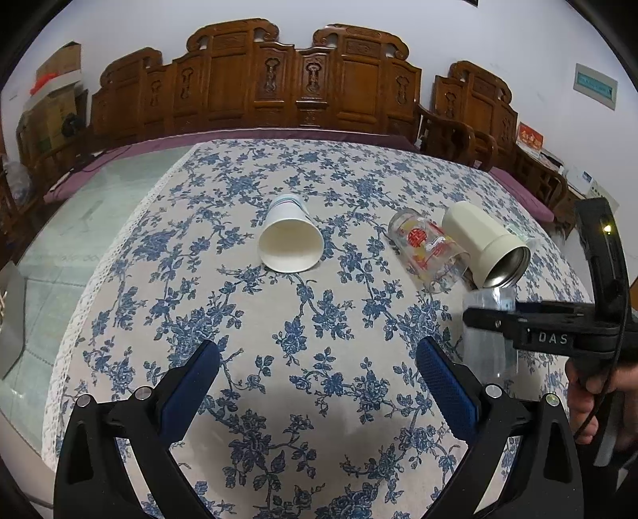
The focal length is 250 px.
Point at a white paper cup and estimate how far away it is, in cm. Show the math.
Location: (291, 244)
Edges: (258, 252), (312, 222)
Span in pixels = sqrt((312 - 258)^2 + (252 - 222)^2) = 62 px
Actual span: about 6.5 cm
Depth = focal length * actual span / span in pixels = 250 * 6.5 / 62 = 26.2 cm
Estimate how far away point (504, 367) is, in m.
0.149
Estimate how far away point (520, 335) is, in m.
0.112
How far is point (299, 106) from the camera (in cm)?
106.9
